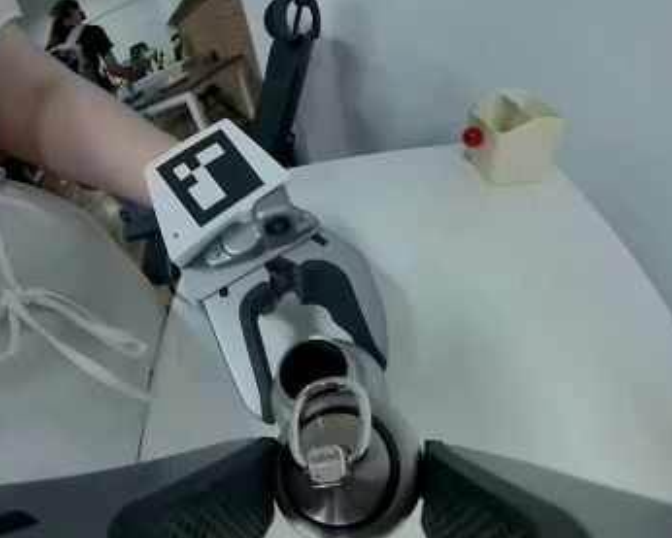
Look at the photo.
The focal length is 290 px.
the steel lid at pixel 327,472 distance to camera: 7.4 cm
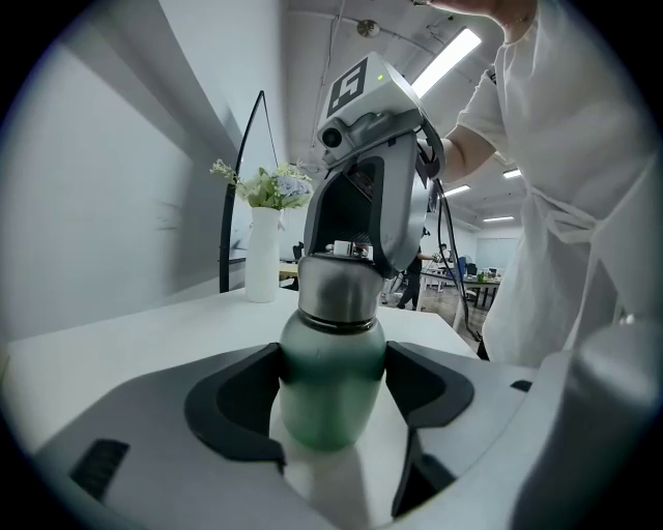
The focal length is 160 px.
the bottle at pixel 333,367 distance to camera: 8.2 cm
